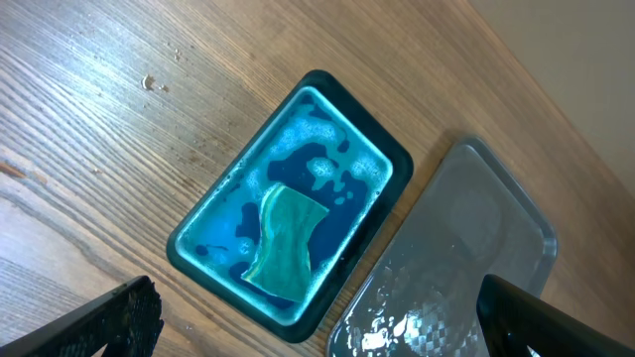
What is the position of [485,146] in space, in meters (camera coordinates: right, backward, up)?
(0.264, -0.505, 0.052)

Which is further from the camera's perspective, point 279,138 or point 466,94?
point 466,94

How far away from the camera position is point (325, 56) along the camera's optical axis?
16.69 inches

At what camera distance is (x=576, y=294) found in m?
0.593

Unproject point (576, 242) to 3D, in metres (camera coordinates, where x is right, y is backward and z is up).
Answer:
(0.492, -0.605, -0.121)

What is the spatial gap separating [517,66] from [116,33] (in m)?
0.619

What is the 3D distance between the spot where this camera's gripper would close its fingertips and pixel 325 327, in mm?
338

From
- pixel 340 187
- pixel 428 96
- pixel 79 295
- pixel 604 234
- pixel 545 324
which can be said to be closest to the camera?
pixel 545 324

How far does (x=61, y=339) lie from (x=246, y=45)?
0.375m

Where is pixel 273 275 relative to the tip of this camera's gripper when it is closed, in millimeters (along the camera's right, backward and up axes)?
(-51, -276, -77)

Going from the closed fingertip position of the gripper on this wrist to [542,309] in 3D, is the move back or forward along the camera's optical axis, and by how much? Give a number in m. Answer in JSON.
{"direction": "back", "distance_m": 0.026}

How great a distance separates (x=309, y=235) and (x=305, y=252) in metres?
0.020

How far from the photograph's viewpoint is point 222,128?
365 mm

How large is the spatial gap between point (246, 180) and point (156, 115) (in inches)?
4.60

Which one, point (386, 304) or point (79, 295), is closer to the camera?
point (79, 295)

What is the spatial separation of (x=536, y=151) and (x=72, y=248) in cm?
69.6

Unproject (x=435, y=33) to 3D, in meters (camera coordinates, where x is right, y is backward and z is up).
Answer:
(0.183, -0.503, 0.229)

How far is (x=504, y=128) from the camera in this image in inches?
21.63

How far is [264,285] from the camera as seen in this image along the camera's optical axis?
1.205ft

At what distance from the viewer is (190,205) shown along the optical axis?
13.65 inches

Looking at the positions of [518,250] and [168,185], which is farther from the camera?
[518,250]

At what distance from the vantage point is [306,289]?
38.7 cm

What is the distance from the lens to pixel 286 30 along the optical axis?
0.404 m

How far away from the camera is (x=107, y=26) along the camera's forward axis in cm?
32.6

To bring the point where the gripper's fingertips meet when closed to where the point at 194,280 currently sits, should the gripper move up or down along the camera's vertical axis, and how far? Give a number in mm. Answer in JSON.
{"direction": "down", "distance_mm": 74}

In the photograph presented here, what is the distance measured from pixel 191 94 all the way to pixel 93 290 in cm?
22.0

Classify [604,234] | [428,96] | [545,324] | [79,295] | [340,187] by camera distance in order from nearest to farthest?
[545,324]
[79,295]
[340,187]
[428,96]
[604,234]
